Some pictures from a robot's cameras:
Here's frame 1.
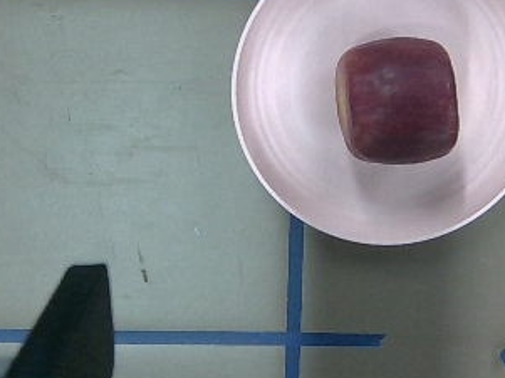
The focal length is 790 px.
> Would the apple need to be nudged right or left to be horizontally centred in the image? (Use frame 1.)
left
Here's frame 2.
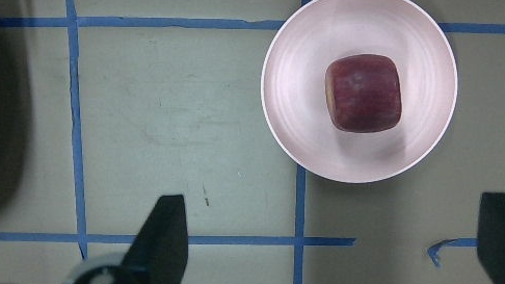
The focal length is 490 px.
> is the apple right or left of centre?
right
